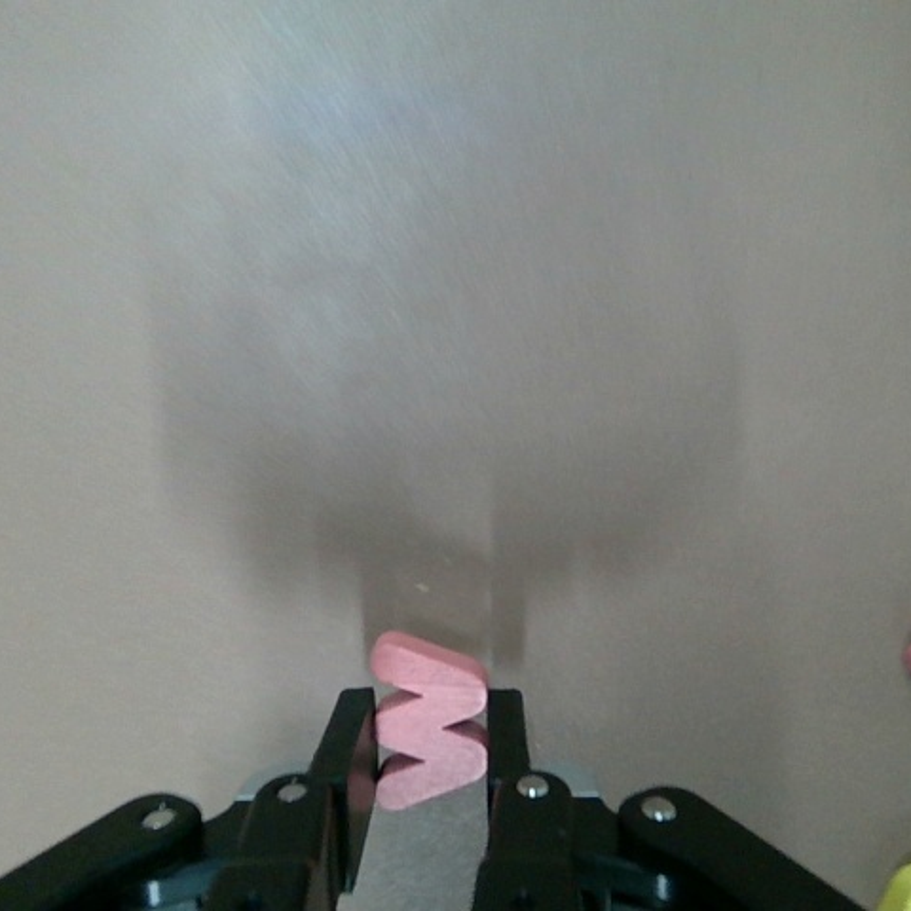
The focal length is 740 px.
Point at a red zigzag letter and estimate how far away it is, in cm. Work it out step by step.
Location: (426, 725)
Edges: (427, 642), (435, 795)
Size in pixels = sqrt((435 - 427)^2 + (795 - 642)^2) = 153 px
True size ≈ 3.1 cm
Depth = focal length * true size / size in pixels = 740 * 3.1 / 153 = 15.0 cm
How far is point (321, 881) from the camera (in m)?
0.098
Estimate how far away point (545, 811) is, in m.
0.111
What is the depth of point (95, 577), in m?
0.176
